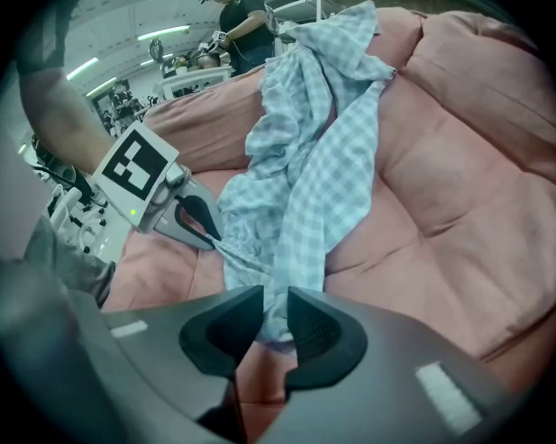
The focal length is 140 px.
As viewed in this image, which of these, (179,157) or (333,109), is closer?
(333,109)

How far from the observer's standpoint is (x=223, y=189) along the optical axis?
256 mm

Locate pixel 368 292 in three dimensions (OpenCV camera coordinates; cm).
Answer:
(8.9, 7.0, 11.2)

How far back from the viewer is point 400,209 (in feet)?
0.438

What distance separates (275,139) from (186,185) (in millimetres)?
152

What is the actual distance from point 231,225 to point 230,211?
25 millimetres

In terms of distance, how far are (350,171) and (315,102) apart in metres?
0.123

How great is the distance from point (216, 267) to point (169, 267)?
0.324 ft

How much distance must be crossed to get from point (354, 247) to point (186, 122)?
34.8 cm

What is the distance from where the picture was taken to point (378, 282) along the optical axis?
0.358 feet

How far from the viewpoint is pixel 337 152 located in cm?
15.7

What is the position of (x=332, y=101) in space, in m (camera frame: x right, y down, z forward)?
(0.091, -0.200, 0.171)

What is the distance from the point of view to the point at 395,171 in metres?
0.142

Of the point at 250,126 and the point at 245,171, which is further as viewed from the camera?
the point at 245,171

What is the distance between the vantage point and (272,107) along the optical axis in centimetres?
16.0

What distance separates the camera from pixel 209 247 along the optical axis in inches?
8.43

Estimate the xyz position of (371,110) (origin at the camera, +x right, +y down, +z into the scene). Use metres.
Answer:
(0.130, -0.155, 0.133)

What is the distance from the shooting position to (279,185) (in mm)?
215

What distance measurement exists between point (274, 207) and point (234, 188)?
0.268 ft

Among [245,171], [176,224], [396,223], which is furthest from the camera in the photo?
[245,171]

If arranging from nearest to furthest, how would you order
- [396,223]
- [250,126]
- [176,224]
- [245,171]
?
1. [396,223]
2. [176,224]
3. [250,126]
4. [245,171]

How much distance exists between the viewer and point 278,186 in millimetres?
215

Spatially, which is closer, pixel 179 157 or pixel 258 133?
pixel 258 133
